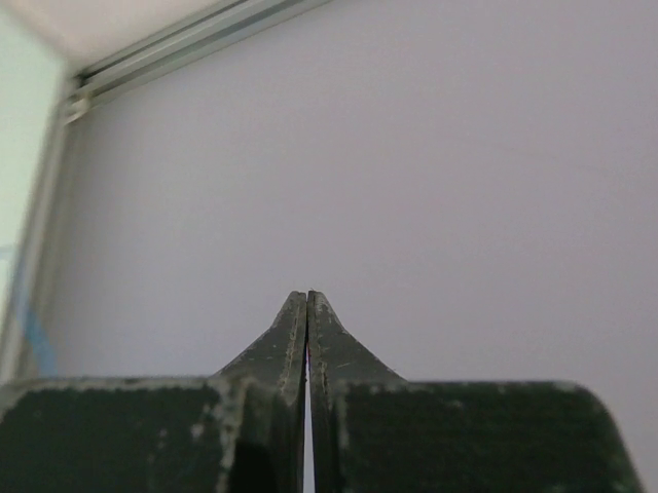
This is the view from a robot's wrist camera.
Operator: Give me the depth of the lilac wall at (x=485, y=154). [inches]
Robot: 12.1 inches
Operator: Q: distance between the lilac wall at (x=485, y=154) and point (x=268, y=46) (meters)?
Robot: 0.245 meters
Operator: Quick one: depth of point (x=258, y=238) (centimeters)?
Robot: 35.3 centimeters
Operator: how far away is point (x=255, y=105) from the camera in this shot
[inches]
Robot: 16.1 inches
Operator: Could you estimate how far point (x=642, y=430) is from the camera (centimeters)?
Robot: 22.6 centimeters
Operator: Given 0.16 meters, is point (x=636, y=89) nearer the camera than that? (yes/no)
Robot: No
